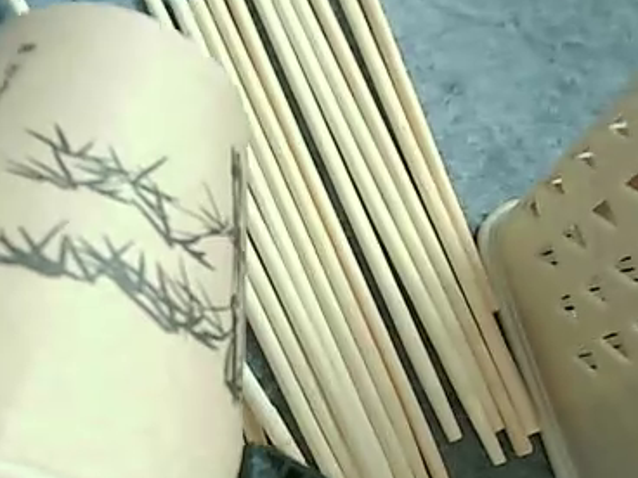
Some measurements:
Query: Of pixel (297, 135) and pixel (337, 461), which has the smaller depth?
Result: pixel (337, 461)
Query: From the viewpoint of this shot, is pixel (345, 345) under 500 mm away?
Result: Yes
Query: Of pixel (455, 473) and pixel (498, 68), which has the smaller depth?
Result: pixel (455, 473)
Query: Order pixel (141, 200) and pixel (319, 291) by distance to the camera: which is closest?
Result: pixel (141, 200)
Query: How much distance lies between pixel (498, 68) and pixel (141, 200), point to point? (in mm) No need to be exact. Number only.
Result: 207
